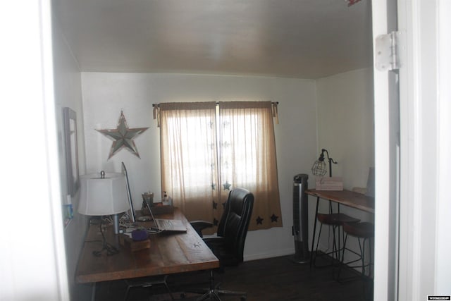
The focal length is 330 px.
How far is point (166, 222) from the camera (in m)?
2.975
